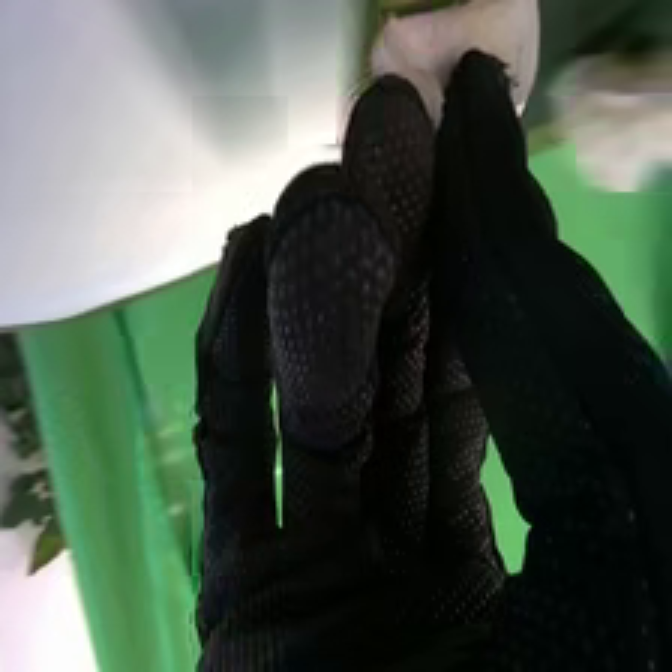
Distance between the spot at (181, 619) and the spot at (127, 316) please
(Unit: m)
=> 0.422 m
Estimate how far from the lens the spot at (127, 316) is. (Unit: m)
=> 0.760 m
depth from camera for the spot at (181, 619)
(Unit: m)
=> 0.807 m
